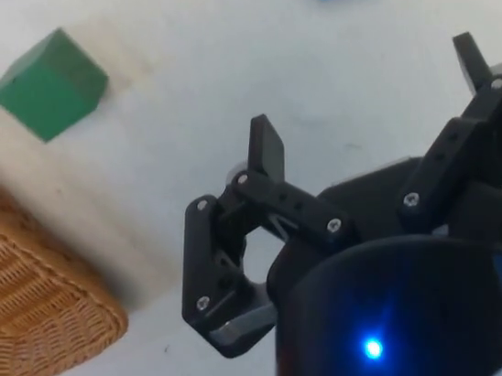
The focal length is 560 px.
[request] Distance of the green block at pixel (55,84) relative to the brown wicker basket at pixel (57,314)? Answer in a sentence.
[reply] The segment joining the brown wicker basket at pixel (57,314) and the green block at pixel (55,84) has a length of 28.9 centimetres.
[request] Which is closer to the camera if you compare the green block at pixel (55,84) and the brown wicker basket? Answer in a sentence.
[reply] From the camera's viewpoint, the closer of the green block at pixel (55,84) and the brown wicker basket is the green block.
